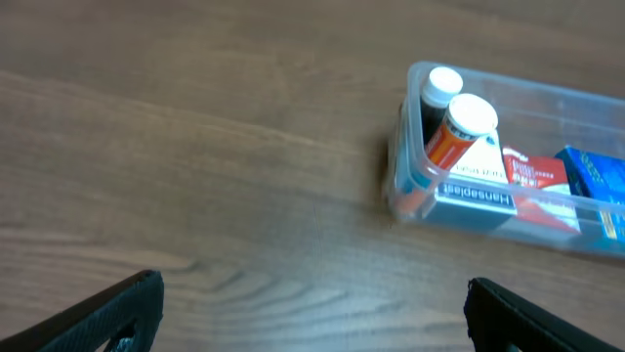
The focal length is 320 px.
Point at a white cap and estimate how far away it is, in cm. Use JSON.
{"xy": [443, 84], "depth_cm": 26.3}
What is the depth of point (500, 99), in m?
0.321
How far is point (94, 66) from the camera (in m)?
0.377
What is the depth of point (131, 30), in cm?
41.9
